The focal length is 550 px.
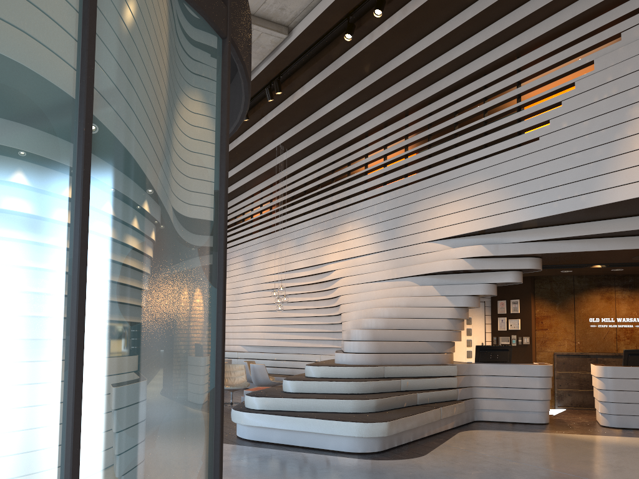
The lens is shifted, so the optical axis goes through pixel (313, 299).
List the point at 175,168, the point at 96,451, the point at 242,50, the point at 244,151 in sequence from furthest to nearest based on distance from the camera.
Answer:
the point at 244,151 > the point at 242,50 > the point at 175,168 > the point at 96,451

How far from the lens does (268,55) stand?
9391 millimetres

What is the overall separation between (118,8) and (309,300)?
11426 mm

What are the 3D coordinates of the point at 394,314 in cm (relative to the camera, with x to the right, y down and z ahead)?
(130, 24, 874)

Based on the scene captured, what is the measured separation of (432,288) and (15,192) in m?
7.96

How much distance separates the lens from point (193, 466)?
1776 mm

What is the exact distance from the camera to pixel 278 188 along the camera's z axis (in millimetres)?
13887

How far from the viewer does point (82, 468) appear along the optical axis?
1.40 metres

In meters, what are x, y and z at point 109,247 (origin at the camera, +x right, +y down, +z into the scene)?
(-0.55, -0.14, 1.49)

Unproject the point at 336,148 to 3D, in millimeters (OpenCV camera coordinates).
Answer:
(488, -3127, 11397)

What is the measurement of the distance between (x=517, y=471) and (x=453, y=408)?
2.46 metres

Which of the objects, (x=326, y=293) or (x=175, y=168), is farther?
(x=326, y=293)

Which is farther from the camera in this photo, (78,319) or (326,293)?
(326,293)

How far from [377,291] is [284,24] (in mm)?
4602

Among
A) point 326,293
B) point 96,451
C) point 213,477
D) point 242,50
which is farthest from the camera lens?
point 326,293

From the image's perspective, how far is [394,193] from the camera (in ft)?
32.0

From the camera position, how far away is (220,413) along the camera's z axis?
6.27 ft

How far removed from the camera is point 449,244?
8650mm

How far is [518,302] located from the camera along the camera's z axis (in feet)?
35.6

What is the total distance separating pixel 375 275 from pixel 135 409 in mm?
8688

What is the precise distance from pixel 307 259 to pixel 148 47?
34.9ft

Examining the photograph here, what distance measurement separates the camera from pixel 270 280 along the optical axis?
1384 centimetres

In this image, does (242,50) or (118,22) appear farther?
(242,50)
